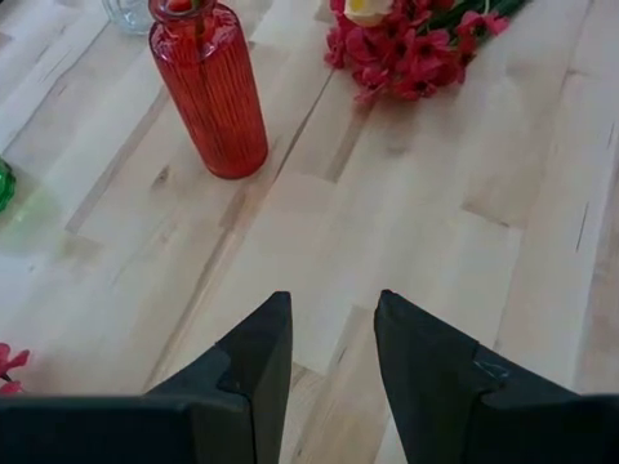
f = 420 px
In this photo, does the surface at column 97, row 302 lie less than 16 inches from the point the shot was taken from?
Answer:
yes
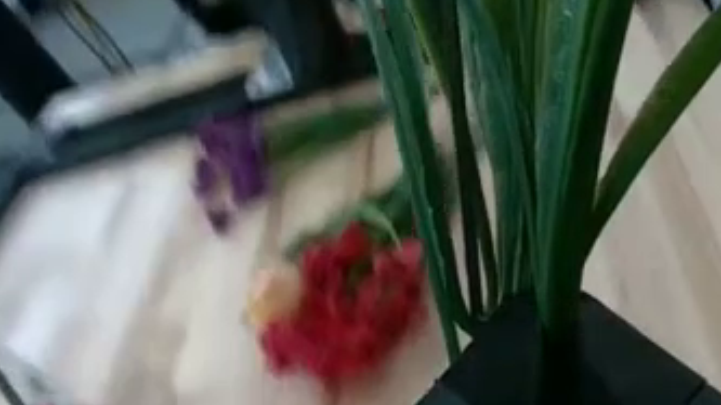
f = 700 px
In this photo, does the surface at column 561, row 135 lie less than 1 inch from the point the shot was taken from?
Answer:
no
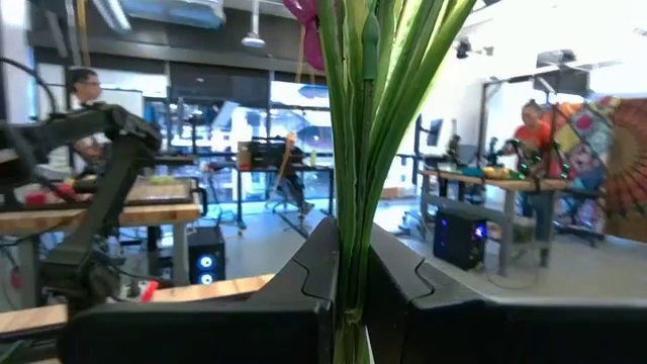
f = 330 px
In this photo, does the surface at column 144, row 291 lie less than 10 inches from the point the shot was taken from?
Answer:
no
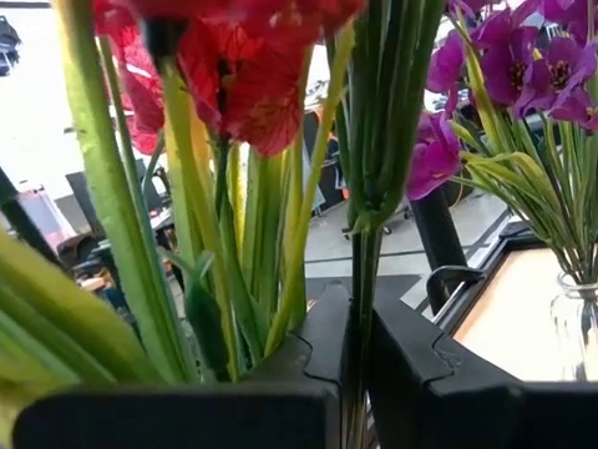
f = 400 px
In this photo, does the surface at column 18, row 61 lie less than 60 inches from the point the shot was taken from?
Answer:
no
